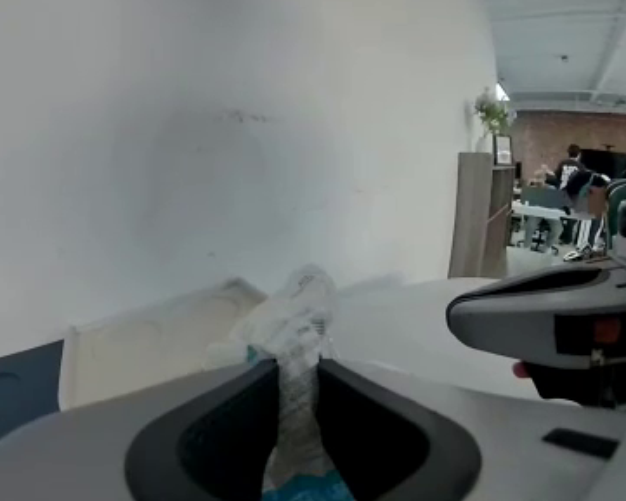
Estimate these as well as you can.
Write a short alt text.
A robot gripper holds a crinkled plastic packet over a white table, with people in an office in the background.
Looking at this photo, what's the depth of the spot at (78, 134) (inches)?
8.0in
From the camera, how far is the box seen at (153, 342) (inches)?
9.8in
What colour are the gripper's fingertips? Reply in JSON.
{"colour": "black"}
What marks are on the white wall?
Faint dark scuffs
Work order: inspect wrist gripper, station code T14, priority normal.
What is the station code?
The station code is T14.
